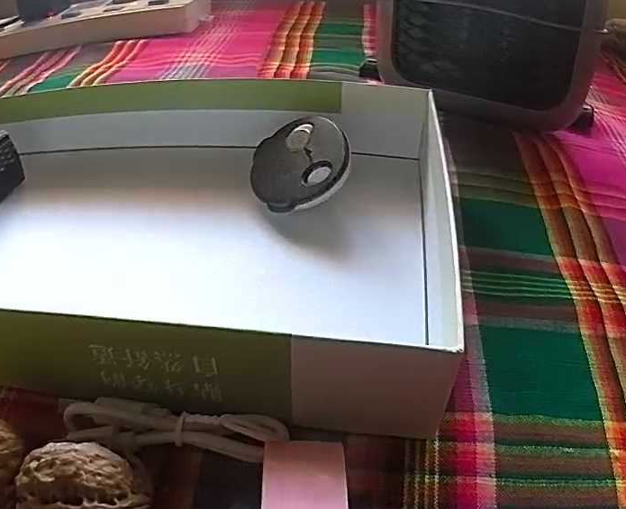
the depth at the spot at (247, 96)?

24cm

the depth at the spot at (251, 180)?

22cm

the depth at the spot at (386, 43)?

28cm

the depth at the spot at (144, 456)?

13cm

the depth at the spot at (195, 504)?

12cm

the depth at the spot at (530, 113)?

27cm

